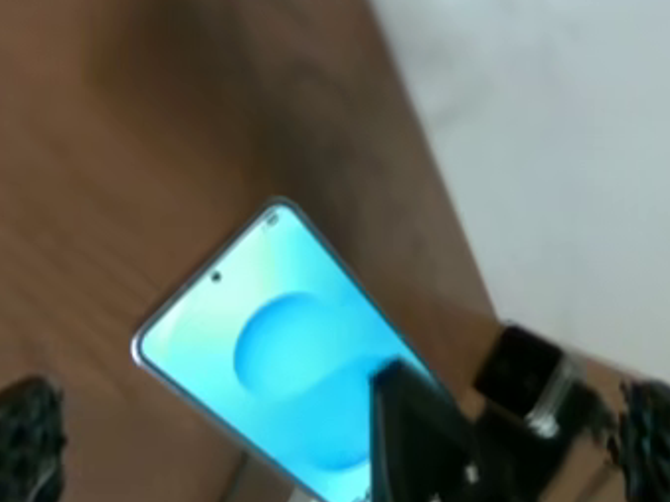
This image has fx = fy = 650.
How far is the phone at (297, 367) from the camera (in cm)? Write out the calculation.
True span ~ 6.8 cm
Endpoints: (243, 440), (360, 286)
Apparent span = sqrt((360 - 243)**2 + (440 - 286)**2) = 193 px
Distance = focal length * true span / apparent span = 650 * 6.8 / 193 = 22.9 cm
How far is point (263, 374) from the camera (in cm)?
22.4
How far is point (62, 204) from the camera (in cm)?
33.7
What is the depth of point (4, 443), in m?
0.083
